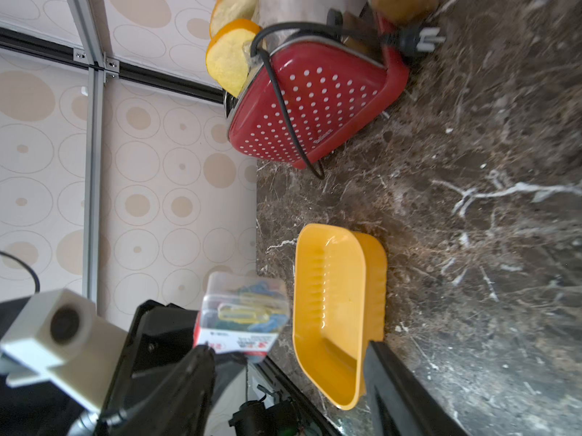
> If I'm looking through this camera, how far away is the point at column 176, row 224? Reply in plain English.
Looking through the camera, the point at column 176, row 224 is about 0.712 m away.
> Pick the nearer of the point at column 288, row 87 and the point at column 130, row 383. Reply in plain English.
Of the point at column 288, row 87 and the point at column 130, row 383, the shallower in depth is the point at column 130, row 383.
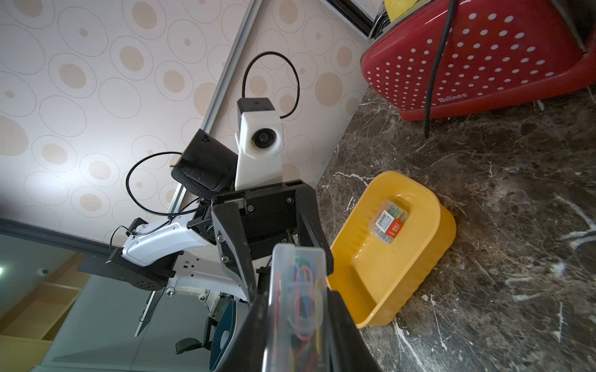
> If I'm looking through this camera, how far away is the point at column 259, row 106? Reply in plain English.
Looking through the camera, the point at column 259, row 106 is about 0.175 m away.
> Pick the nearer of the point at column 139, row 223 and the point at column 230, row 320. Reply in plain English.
Of the point at column 139, row 223 and the point at column 230, row 320, the shallower in depth is the point at column 139, row 223.
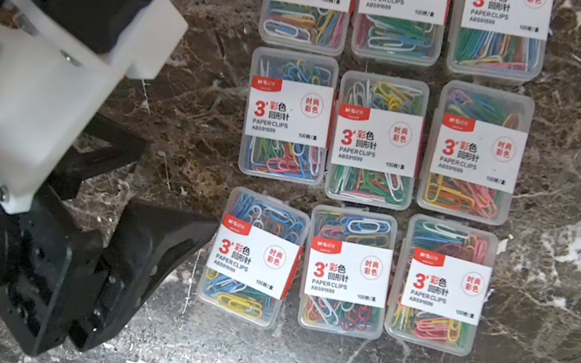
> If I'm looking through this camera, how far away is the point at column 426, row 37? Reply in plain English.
Looking through the camera, the point at column 426, row 37 is about 0.229 m away.
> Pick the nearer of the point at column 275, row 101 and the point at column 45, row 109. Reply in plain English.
Of the point at column 275, row 101 and the point at column 45, row 109, the shallower in depth is the point at column 45, row 109.
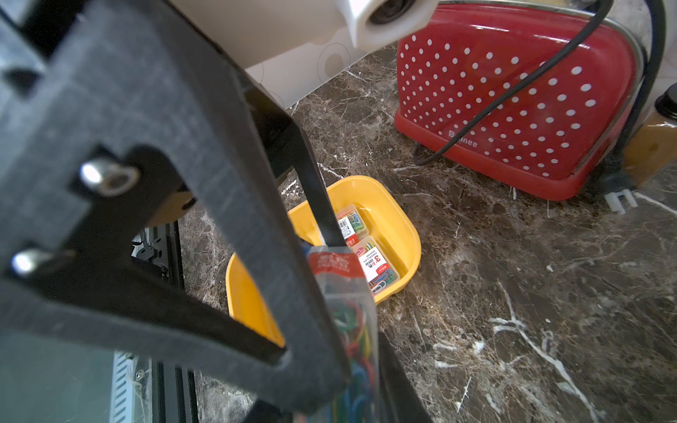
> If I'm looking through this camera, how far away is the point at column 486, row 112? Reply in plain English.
Looking through the camera, the point at column 486, row 112 is about 0.240 m away.
